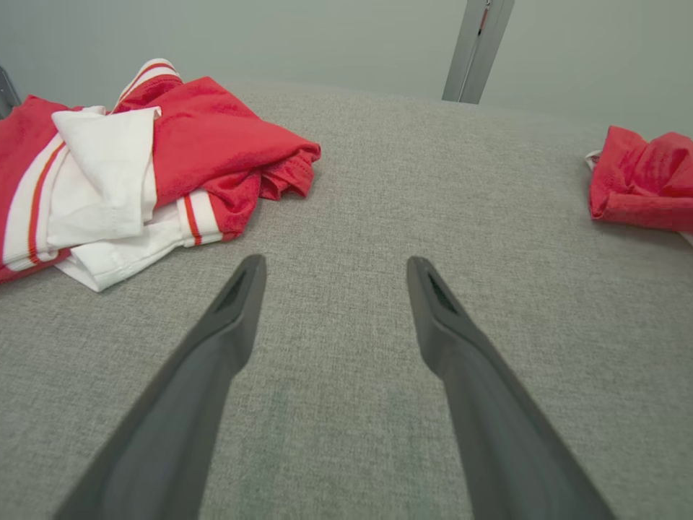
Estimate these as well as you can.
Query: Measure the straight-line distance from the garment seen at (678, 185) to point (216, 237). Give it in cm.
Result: 28.7
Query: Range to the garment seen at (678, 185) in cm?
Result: 22.7
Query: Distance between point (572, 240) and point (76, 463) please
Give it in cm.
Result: 27.0
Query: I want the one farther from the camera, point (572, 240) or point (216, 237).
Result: point (572, 240)
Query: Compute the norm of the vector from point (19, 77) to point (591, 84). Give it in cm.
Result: 117.1
